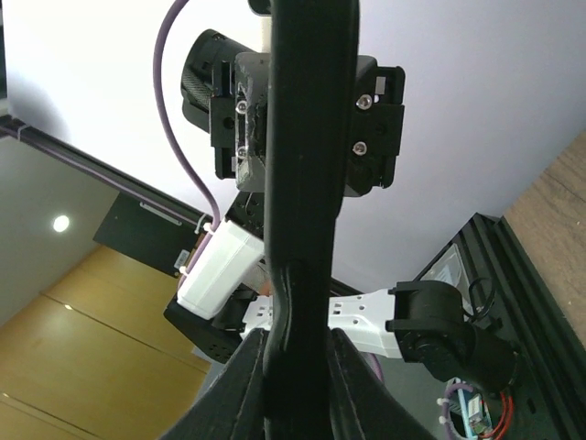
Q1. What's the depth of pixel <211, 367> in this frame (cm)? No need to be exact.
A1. About 334 cm.

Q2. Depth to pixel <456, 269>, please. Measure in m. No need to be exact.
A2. About 0.61 m.

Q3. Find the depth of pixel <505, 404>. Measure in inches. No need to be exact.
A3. About 15 in.

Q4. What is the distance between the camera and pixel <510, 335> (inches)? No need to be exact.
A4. About 16 in.

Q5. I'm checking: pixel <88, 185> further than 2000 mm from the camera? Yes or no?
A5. Yes.

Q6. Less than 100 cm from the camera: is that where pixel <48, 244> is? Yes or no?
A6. No.

